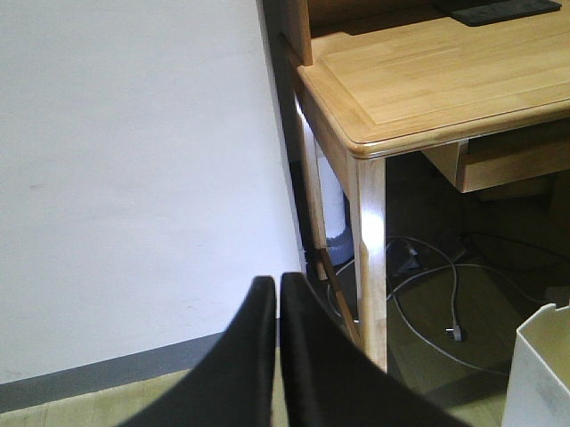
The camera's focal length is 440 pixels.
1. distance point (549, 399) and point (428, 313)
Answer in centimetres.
Roughly 66.8cm.
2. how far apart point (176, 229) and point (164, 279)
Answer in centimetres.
~13.9cm
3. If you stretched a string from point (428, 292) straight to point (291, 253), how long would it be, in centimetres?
Approximately 51.3cm.
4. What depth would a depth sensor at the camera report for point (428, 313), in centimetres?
That's 122.8cm.
